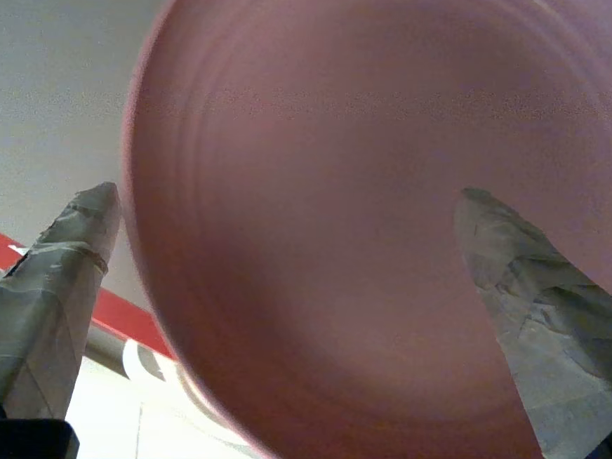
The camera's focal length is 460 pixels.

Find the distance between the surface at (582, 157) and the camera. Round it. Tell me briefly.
Around 17 centimeters.
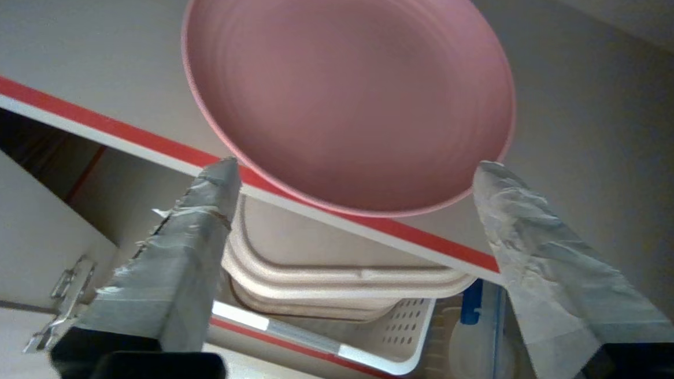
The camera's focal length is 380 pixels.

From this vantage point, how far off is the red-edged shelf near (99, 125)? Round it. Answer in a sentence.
It's roughly 19 centimeters from the lens.
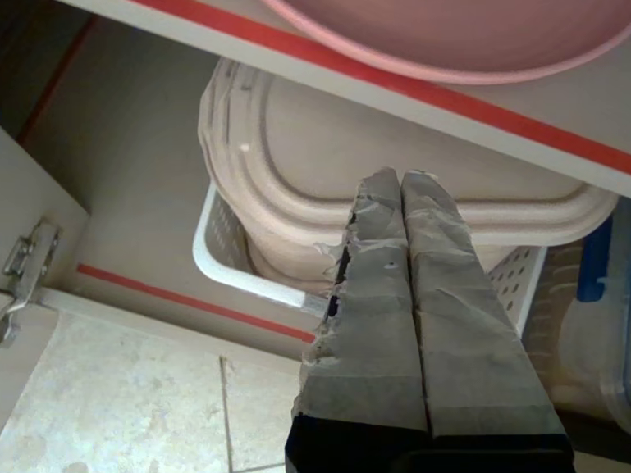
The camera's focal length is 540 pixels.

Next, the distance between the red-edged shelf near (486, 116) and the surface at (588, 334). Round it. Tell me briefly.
Roughly 32 centimeters.
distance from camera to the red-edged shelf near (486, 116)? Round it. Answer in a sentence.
It's about 19 centimeters away.
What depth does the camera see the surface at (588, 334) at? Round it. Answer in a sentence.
Its depth is about 43 centimeters.
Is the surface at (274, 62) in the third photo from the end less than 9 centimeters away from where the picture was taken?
nope
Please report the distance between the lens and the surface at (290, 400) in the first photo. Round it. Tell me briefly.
Roughly 13 centimeters from the viewpoint.
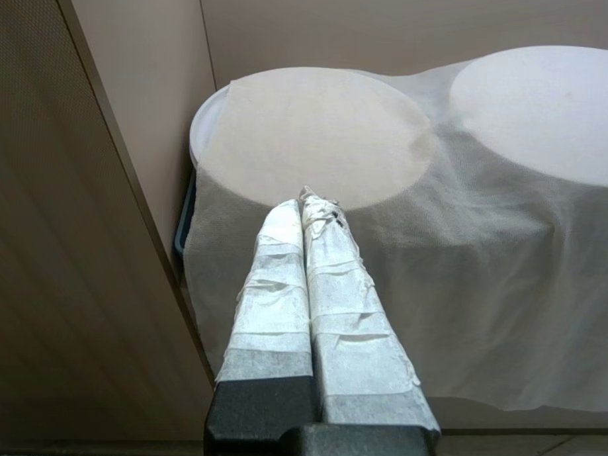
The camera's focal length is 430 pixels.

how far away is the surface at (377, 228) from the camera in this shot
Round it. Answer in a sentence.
It's 36 centimeters away.
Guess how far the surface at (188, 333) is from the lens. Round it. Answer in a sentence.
It's 42 centimeters away.
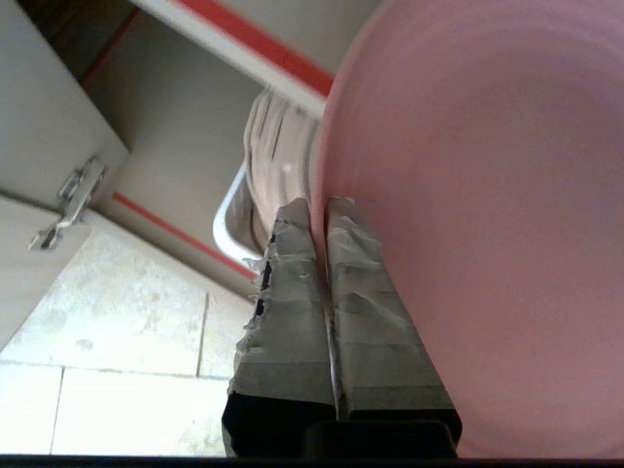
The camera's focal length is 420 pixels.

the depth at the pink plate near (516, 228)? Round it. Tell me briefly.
18 centimeters.
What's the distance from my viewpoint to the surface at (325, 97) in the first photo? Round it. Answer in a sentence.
Its depth is about 15 centimeters.
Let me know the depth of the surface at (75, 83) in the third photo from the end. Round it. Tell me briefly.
Approximately 62 centimeters.
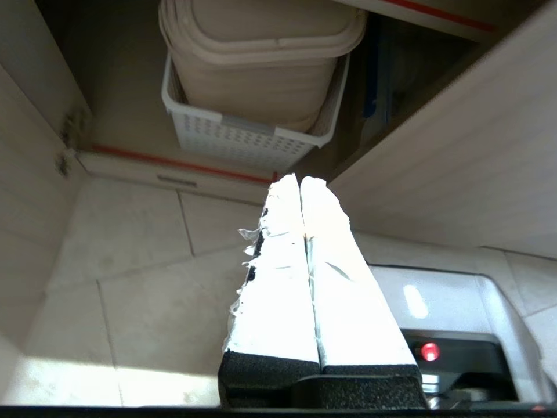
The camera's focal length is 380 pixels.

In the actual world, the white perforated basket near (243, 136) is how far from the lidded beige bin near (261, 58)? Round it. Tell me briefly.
roughly 16 centimeters
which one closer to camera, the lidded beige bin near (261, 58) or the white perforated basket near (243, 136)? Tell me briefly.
Should be the lidded beige bin.
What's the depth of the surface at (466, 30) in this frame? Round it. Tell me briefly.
Maybe 39 centimeters.
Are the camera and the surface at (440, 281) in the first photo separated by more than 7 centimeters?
yep
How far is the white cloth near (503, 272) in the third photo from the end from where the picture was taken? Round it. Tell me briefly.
Maybe 39 centimeters.
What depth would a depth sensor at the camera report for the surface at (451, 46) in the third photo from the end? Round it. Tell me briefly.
About 59 centimeters from the camera.
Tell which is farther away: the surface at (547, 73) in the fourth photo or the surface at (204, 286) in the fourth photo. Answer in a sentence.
The surface at (547, 73) in the fourth photo is the farther one.
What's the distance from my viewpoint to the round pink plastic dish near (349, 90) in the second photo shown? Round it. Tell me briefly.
23 centimeters from the camera.
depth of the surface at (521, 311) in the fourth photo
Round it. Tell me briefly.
About 42 centimeters.
